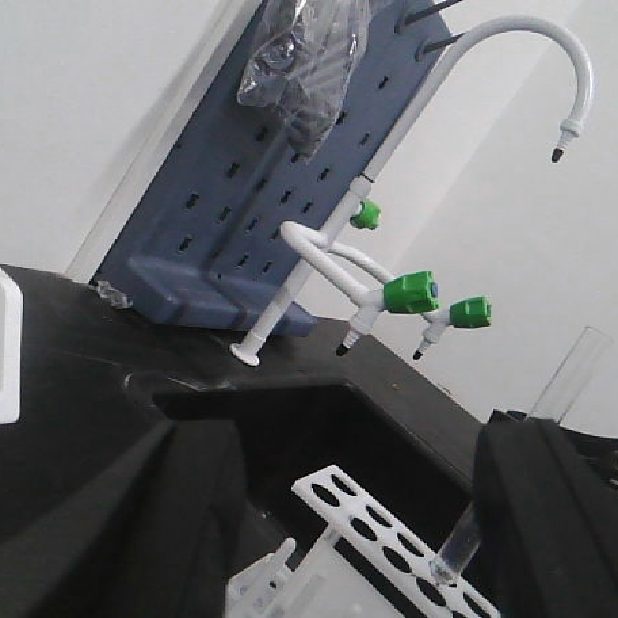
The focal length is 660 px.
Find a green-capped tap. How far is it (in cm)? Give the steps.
Position in the image: (409, 294)
Opposite edges: (384, 295), (437, 290)
Apparent size = √((437 - 384)² + (295 - 290)²) = 53 px
Physical size ≈ 5.4 cm
Distance = focal length × physical size / apparent size = 660 × 5.4 / 53 = 67.2 cm
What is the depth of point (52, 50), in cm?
58.9
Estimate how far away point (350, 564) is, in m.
0.429
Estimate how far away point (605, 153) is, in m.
1.343
